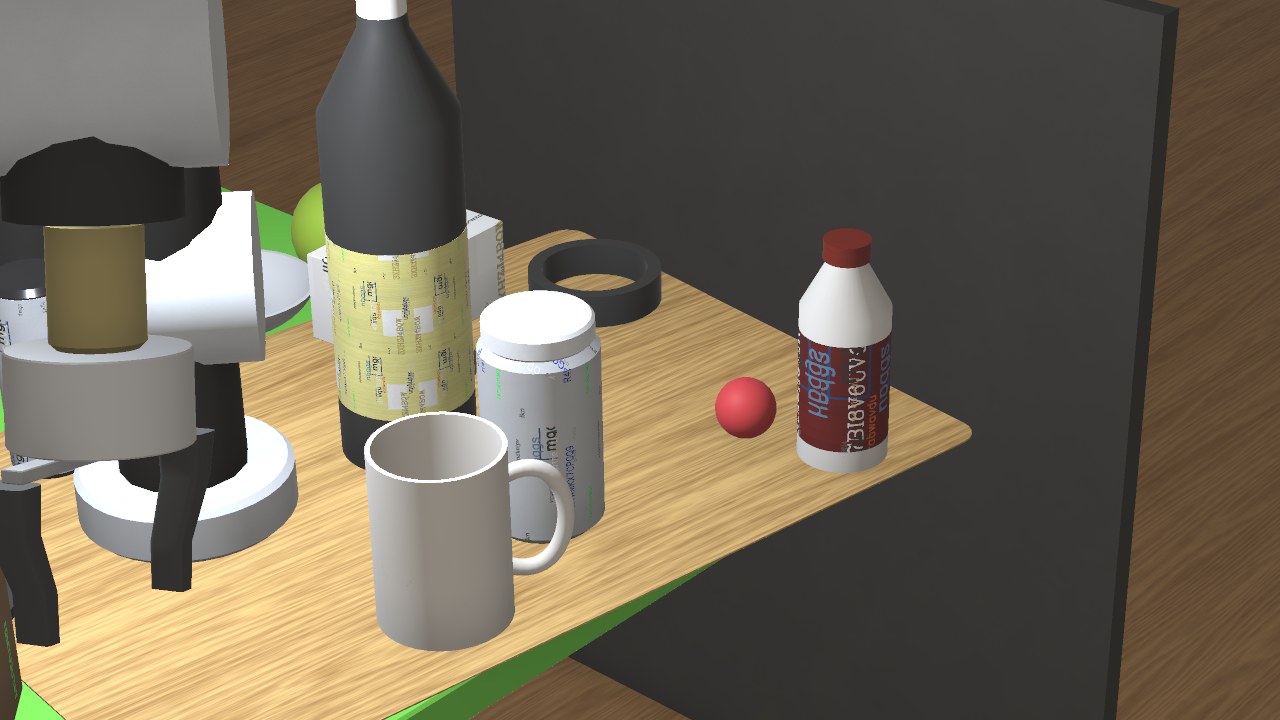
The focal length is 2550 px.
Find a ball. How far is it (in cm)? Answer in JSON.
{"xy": [745, 407], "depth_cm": 162.8}
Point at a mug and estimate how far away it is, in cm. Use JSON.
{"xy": [449, 529], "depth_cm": 140.7}
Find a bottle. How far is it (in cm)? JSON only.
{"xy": [844, 359], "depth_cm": 157.4}
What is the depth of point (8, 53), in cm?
104.4
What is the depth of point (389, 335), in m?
1.57
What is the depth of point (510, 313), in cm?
150.7
